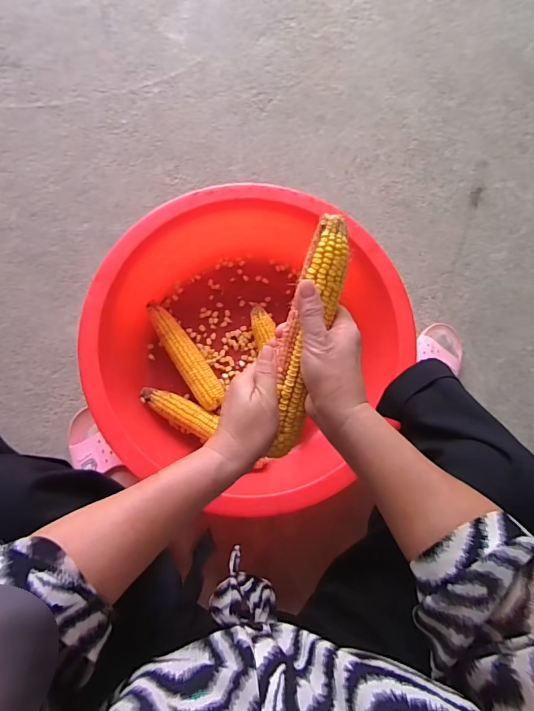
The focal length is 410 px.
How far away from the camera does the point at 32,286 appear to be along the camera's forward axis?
2.583ft

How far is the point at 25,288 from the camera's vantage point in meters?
0.788

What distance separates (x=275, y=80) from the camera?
34.43 inches

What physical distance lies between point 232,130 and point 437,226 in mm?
471

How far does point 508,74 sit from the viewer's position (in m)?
0.914

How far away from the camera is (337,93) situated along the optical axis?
2.901 feet

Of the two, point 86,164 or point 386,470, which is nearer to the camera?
point 386,470

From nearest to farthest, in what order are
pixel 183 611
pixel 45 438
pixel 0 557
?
1. pixel 0 557
2. pixel 183 611
3. pixel 45 438

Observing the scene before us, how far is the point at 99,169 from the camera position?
2.734ft

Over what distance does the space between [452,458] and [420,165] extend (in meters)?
0.724

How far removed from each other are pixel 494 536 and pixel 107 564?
0.280m

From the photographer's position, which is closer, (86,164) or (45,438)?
(45,438)

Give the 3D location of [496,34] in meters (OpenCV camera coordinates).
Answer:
(0.507, -0.708, 0.912)

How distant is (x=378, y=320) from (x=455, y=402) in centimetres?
25.9

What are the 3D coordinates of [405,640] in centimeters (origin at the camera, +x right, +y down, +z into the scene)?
(12.3, 25.2, 36.5)

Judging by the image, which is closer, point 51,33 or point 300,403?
point 300,403

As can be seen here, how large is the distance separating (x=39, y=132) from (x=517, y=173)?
1005 mm

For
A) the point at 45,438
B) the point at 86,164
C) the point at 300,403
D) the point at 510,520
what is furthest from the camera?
the point at 86,164

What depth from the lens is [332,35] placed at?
0.905 meters

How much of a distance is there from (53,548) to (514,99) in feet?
3.832

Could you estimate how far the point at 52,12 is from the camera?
88.0cm

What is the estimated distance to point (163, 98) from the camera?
87.1 cm

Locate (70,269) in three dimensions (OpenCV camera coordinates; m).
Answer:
(-0.377, -0.165, 0.795)
